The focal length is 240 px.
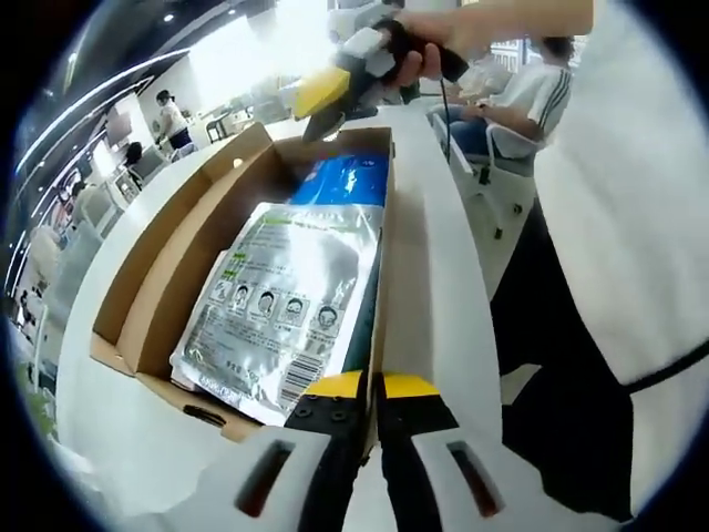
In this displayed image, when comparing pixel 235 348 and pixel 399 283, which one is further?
pixel 399 283

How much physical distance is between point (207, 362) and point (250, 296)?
5.7 centimetres

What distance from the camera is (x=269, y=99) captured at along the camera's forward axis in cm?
179.8

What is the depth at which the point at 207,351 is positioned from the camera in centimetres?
12.3

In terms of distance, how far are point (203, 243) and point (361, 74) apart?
0.194 meters

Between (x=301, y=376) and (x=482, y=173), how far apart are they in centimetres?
180.1

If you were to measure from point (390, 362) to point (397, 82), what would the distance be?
261 millimetres

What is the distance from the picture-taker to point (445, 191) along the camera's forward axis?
11.61 inches

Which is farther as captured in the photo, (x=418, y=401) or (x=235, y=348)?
(x=235, y=348)

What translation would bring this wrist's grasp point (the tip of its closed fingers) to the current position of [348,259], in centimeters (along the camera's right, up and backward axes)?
(-0.9, 5.7, -3.3)

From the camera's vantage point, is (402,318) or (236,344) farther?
(402,318)

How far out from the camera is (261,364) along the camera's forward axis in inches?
4.76

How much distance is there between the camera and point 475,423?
13.6cm

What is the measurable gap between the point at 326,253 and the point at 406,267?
96mm

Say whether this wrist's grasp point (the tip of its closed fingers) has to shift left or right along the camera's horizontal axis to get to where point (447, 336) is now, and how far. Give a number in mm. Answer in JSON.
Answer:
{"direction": "right", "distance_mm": 70}

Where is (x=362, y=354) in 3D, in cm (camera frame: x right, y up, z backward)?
(-0.2, -4.8, -12.8)

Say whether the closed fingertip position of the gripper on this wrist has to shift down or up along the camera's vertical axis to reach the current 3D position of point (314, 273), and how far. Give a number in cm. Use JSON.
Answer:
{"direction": "up", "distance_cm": 4.8}

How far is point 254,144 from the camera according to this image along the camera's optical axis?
252 mm

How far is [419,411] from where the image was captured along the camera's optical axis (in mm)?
75

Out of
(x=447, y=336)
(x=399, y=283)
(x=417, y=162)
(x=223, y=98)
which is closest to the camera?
(x=447, y=336)

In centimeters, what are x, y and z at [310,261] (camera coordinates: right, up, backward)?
(-3.9, 0.6, -16.0)

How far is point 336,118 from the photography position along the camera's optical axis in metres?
0.177

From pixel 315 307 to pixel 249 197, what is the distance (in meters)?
0.165

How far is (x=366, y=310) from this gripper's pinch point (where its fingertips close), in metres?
0.030

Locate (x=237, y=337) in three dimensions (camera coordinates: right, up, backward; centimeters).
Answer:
(-8.3, -4.4, -13.1)

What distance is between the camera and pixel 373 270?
15.1 centimetres

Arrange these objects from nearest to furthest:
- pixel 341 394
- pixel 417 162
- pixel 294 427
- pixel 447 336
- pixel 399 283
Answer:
pixel 294 427, pixel 341 394, pixel 447 336, pixel 399 283, pixel 417 162
